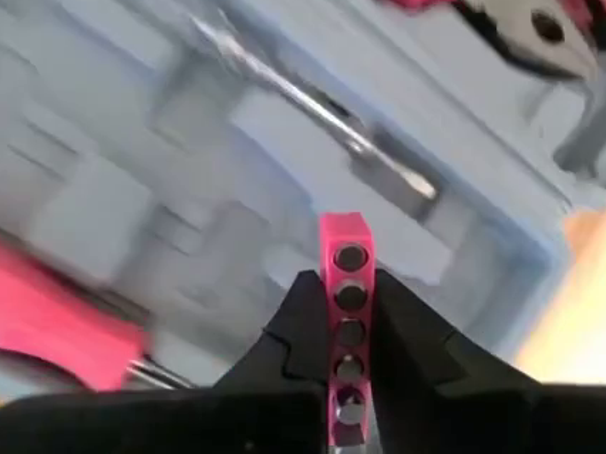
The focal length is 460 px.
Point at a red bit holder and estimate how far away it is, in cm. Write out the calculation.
Pixel: (349, 254)
Endpoints: (347, 214), (347, 444)
Size in the image = 444 - 214 = 230 px
True size: about 4.8 cm
Distance = focal length * true size / size in the image = 460 * 4.8 / 230 = 9.6 cm
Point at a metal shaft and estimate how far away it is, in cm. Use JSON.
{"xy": [155, 375], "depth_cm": 14.5}
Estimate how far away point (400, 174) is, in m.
0.15
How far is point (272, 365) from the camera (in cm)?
6.5
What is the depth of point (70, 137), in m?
0.13
